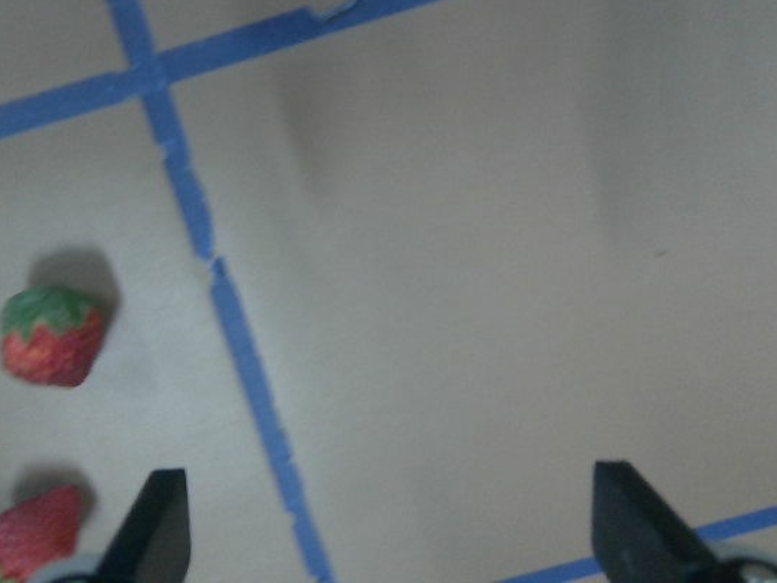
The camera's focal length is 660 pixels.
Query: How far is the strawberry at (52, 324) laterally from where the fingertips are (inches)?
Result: 3.9 to the left
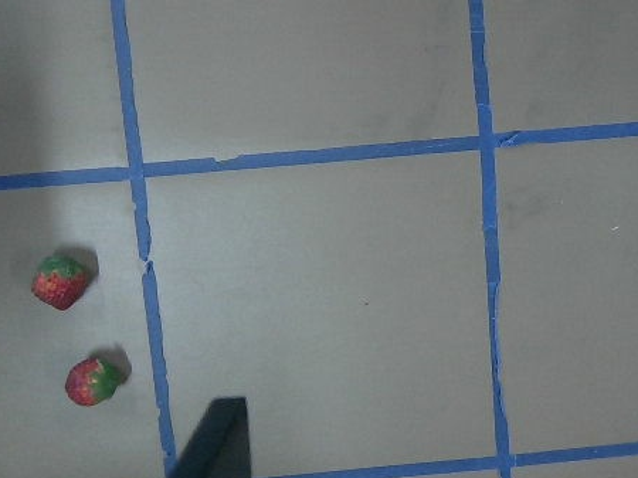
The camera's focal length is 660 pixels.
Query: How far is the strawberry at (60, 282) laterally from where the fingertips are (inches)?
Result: 9.2 to the left
